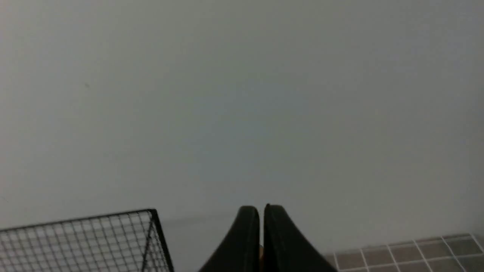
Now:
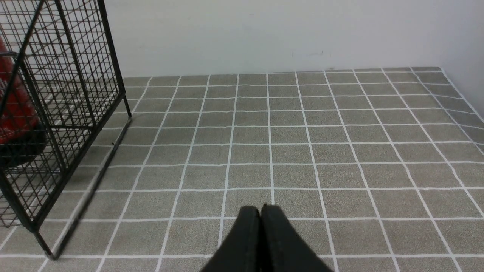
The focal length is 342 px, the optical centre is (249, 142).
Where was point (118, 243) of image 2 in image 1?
out of view
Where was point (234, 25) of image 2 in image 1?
hidden
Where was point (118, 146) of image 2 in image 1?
out of view
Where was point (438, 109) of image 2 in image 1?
out of view
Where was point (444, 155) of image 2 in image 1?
out of view
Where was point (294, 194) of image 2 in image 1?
out of view
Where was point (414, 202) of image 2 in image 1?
out of view
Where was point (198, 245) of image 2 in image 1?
out of view
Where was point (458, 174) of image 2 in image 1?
out of view
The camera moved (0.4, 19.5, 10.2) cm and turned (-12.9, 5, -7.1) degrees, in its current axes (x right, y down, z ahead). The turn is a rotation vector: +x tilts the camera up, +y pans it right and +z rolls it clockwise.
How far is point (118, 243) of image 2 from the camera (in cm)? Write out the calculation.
Match in image 1: out of view, so can't triangulate
Depth ~ 32.5 cm
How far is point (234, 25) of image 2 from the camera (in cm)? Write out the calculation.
Match in image 1: hidden, so can't triangulate
Depth ~ 55.6 cm
